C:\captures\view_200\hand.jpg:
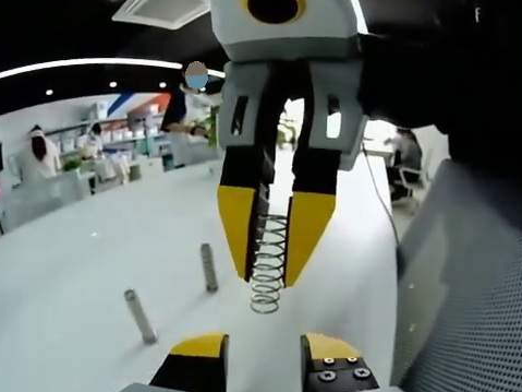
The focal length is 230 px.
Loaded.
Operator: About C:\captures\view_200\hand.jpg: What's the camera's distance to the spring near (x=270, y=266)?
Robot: 11.2 centimetres
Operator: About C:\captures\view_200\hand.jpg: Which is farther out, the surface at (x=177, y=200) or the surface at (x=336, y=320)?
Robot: The surface at (x=177, y=200)
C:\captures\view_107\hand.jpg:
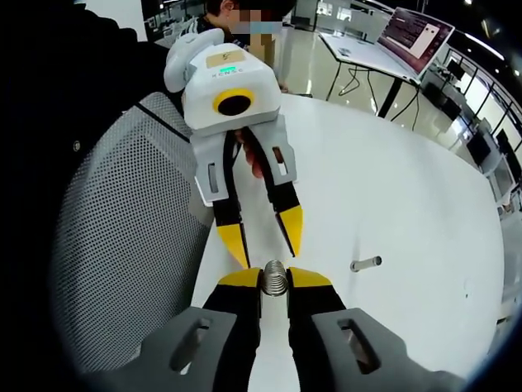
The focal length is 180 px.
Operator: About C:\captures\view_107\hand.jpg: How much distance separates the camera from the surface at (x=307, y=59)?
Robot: 189.0 centimetres
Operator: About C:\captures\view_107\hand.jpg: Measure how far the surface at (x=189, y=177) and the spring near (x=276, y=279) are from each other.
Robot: 18.5 centimetres
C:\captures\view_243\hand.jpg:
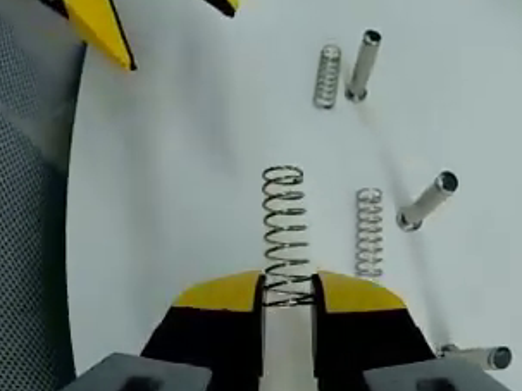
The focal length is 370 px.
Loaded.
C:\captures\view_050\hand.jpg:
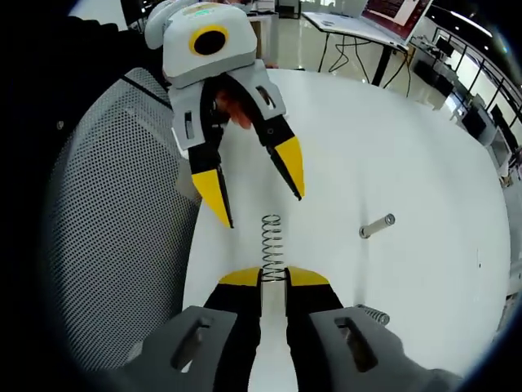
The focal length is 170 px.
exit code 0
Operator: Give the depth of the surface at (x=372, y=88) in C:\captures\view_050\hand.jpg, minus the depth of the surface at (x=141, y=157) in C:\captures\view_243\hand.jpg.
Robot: 9.9 centimetres
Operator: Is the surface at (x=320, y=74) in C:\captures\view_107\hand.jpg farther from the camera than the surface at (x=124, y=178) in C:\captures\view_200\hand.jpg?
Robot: Nope
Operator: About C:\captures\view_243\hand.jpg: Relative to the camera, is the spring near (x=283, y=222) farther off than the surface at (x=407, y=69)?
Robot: Nope
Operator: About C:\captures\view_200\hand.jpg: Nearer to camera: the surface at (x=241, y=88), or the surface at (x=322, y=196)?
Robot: The surface at (x=322, y=196)
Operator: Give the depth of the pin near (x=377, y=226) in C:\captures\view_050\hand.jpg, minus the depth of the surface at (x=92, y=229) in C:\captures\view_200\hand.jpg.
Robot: -32.5 centimetres
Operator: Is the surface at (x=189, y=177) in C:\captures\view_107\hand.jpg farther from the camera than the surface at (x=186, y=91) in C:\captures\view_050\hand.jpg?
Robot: Yep
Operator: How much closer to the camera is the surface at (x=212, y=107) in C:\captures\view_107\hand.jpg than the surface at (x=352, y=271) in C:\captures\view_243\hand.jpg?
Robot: 10.7 centimetres
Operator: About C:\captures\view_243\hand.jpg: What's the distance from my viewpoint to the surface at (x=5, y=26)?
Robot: 20.5 centimetres
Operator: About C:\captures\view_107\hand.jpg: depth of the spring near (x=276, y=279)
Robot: 10.4 centimetres
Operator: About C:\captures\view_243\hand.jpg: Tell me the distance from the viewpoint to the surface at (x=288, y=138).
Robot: 23.9 centimetres
